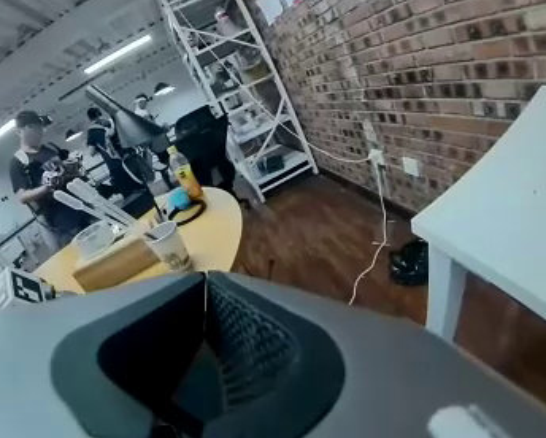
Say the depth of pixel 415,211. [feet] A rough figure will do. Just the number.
4
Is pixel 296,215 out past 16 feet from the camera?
No
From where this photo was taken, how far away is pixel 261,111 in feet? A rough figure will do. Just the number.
7
